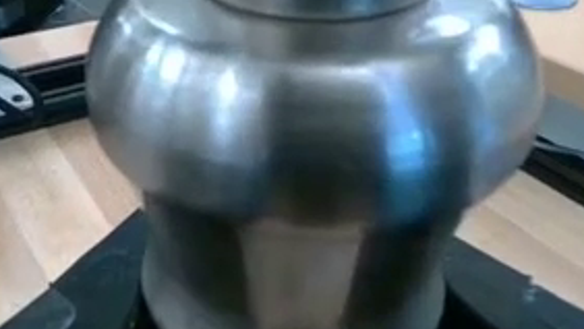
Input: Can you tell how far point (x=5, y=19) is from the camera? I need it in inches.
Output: About 91.0 in.
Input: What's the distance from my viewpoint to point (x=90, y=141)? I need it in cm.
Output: 48.5 cm from the camera.
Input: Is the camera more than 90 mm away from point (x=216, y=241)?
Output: no
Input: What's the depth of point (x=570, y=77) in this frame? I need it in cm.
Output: It's about 46.5 cm away.
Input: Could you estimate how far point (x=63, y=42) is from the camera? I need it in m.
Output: Somewhere near 0.623 m.
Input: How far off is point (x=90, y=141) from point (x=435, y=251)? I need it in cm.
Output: ~45.0 cm
